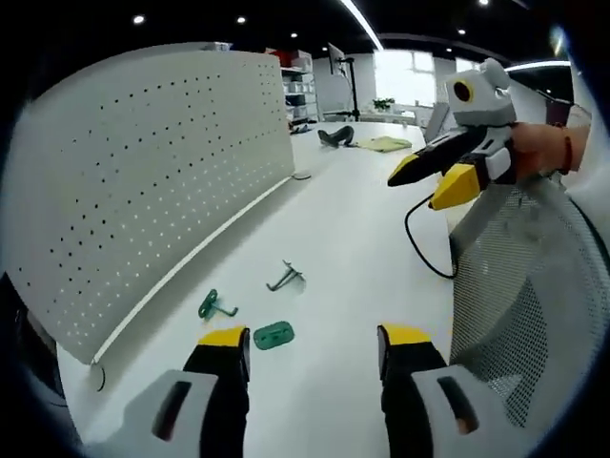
The photo places the spot at pixel column 167, row 197 at a depth of 10.4in.
The estimated depth of the spot at pixel column 436, row 96 from the camera is 134.1in.
The depth of the spot at pixel column 298, row 201 is 17.7in.
Along the camera's viewing axis, the spot at pixel column 386, row 113 is 115.6in out.
The camera sees the spot at pixel column 320, row 285 at a depth of 10.0in.
The range from the camera to the spot at pixel column 142, row 278 is 9.4in.
Relative to the camera, the spot at pixel column 320, row 104 sits at a depth of 177.9in.
The segment joining the spot at pixel column 298, row 201 and the spot at pixel column 320, row 104 has a length of 206.8in.
